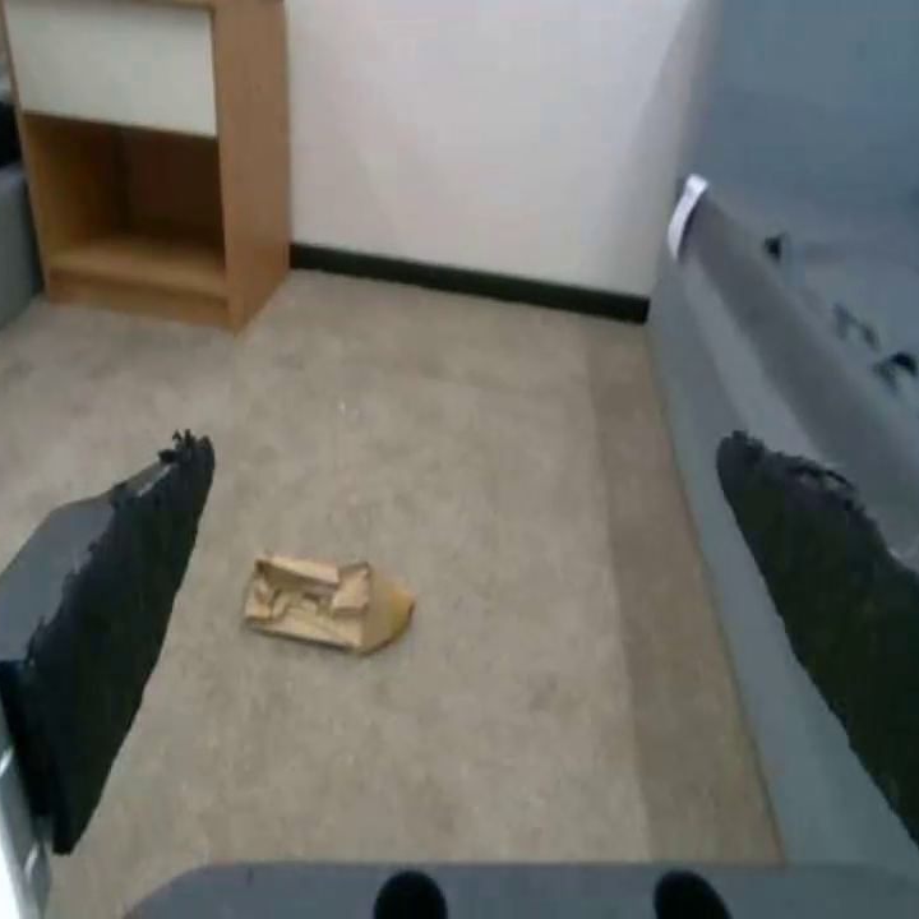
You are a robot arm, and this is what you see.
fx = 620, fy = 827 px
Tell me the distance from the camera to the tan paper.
Maybe 65.4 cm.
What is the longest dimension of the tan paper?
About 17.5 cm.
